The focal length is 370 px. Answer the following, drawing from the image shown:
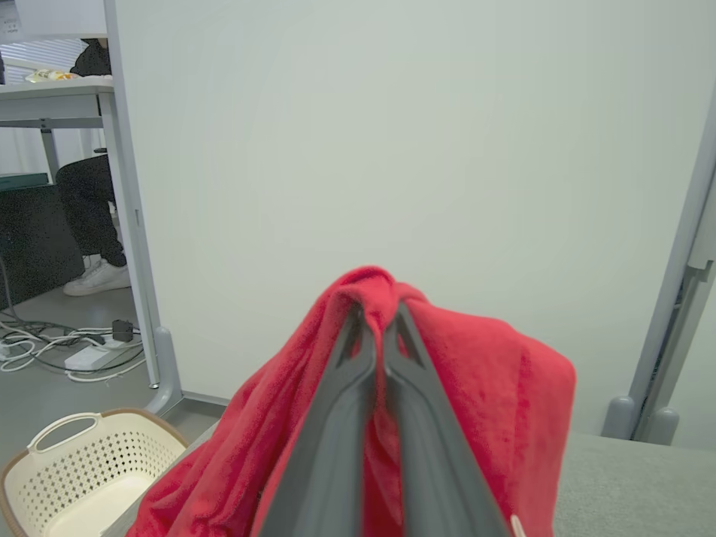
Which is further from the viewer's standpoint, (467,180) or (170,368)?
(170,368)

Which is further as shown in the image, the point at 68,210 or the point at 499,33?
the point at 68,210

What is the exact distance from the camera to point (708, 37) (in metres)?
0.45

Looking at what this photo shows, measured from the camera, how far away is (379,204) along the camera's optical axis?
652 mm

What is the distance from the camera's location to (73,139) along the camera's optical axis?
1.91 metres

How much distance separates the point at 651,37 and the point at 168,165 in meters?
0.83

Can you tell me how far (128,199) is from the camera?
825mm

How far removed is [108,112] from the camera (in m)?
0.79

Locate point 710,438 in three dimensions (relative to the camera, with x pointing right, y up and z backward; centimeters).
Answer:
(61.7, -29.8, -56.6)

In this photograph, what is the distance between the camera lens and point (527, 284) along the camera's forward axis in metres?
0.61

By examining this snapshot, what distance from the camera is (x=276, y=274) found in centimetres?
75.2

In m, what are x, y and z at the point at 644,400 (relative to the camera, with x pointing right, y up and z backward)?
(0.514, -0.237, -0.605)

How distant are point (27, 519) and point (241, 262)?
52.8 cm

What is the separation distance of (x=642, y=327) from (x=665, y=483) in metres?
0.36

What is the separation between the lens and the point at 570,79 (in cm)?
51.5

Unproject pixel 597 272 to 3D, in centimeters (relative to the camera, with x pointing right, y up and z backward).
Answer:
(39.2, -0.6, -57.2)

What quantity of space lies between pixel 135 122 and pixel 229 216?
0.25 meters

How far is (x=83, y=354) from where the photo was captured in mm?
1207

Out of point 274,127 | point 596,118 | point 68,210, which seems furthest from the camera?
point 68,210

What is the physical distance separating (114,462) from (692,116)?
1.14 meters

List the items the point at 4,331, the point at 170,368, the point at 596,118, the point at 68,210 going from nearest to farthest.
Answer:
1. the point at 596,118
2. the point at 170,368
3. the point at 4,331
4. the point at 68,210

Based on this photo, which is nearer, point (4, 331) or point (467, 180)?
point (467, 180)

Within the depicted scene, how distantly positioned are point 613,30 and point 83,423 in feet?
3.69
